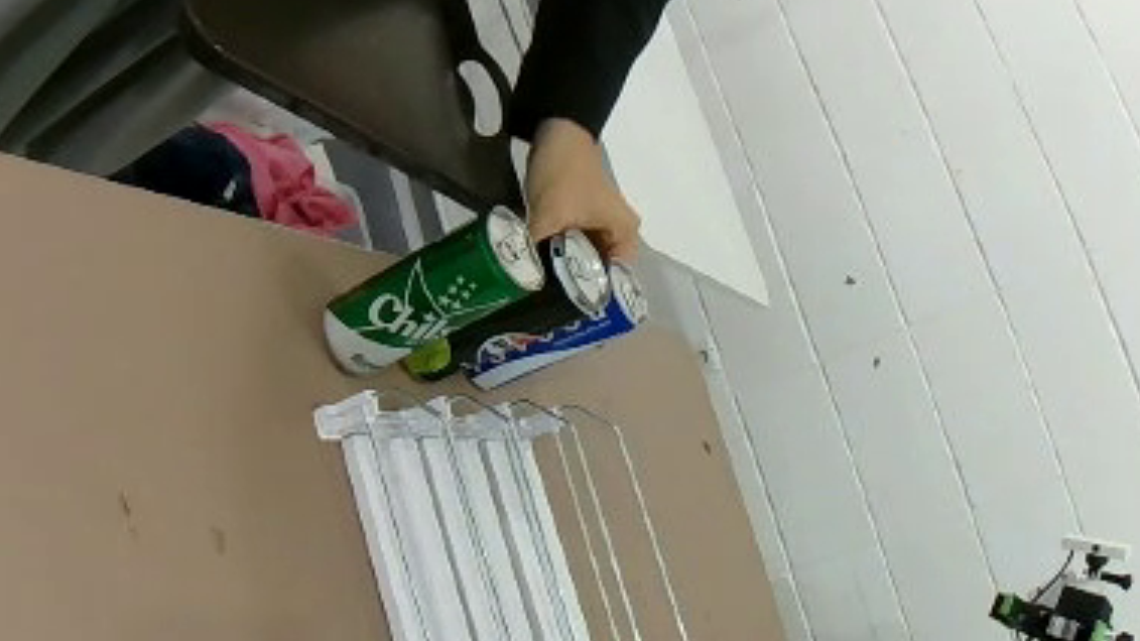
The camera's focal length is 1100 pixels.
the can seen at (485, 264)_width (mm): 47
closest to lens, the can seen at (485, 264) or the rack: can
